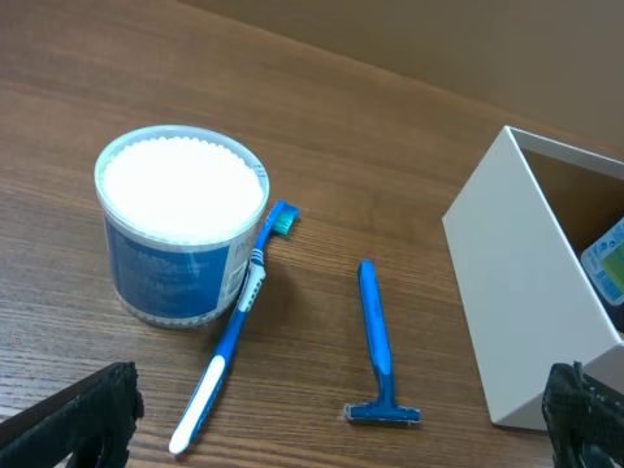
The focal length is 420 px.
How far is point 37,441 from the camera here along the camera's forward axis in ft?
0.23

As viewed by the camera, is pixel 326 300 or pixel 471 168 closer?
pixel 326 300

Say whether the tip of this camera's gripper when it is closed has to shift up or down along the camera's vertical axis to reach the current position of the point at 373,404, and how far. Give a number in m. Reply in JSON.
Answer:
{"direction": "down", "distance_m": 0.062}

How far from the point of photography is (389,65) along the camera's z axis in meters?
0.57

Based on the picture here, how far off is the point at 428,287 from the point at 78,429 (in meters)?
0.27

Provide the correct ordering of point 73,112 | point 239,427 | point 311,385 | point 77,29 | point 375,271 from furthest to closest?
point 77,29
point 73,112
point 375,271
point 311,385
point 239,427

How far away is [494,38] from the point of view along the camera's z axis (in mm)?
532

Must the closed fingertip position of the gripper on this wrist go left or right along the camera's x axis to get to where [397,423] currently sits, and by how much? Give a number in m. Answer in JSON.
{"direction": "right", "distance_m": 0.042}

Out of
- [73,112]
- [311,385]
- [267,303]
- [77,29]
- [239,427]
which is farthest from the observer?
[77,29]

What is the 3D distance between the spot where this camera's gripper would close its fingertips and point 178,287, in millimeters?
137

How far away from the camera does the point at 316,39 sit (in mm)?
555

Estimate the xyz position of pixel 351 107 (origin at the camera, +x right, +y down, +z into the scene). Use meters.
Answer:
(0.045, -0.142, 0.473)

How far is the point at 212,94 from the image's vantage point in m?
0.41

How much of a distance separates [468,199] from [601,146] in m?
0.44

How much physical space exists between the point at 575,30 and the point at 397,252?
42.7 centimetres

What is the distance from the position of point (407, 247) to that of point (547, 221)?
119 mm

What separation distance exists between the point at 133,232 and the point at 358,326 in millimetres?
152

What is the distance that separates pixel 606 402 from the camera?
70 millimetres

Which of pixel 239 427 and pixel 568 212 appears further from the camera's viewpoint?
pixel 568 212

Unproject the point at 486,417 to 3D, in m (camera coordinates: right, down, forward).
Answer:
(0.109, 0.114, 0.253)

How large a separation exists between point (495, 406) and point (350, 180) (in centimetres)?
21.7

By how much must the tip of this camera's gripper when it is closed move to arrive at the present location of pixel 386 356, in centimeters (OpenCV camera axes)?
(3.8, 3.9, 15.2)

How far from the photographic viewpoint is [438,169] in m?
0.44

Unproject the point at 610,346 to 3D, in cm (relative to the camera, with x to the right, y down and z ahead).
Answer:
(13.7, 5.2, 18.2)

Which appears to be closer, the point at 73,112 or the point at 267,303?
the point at 267,303

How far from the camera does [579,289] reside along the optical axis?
0.21m

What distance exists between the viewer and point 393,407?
0.23 m
